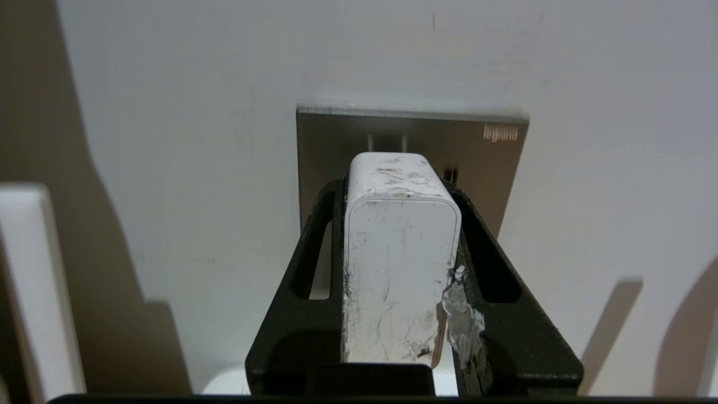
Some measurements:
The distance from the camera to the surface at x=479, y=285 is 94 millimeters.
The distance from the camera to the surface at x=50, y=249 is 105 millimeters.
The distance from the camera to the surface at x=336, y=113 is 131 millimeters.
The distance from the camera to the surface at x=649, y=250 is 171 millimeters.
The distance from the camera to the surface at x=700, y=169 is 151 millimeters.
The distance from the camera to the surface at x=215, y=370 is 215 millimeters.
